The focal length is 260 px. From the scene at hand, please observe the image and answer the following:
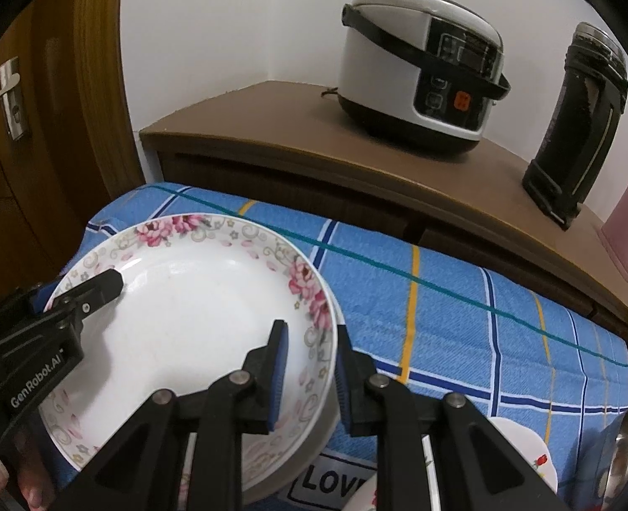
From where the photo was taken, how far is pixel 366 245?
215 mm

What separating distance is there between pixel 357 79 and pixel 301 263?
0.789 feet

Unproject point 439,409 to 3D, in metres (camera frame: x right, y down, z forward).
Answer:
(0.041, 0.049, 0.064)

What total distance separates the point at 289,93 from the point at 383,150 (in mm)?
286

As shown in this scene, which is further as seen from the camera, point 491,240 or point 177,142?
point 177,142

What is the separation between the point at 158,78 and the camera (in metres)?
0.248

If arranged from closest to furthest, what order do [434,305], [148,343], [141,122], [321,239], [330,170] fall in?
[148,343], [434,305], [321,239], [330,170], [141,122]

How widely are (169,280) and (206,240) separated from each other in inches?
1.55

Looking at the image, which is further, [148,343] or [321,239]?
[321,239]

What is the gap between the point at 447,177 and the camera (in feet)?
0.792

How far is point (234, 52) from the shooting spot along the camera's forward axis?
36.4cm

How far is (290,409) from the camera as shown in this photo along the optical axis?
3.96 inches

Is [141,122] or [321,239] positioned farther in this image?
[141,122]

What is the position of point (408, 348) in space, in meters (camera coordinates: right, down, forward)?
(0.064, 0.062, 0.155)

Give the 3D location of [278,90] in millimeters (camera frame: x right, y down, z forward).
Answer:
(-69, -338, 440)

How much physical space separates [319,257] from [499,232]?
0.187 meters

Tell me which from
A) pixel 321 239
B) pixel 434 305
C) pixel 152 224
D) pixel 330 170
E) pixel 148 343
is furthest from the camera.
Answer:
pixel 330 170

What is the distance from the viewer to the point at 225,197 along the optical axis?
243 mm

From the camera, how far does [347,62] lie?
0.825 ft

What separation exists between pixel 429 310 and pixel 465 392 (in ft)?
0.225

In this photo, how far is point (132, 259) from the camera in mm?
150

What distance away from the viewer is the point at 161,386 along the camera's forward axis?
11.2 centimetres

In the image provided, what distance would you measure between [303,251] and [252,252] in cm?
5.0
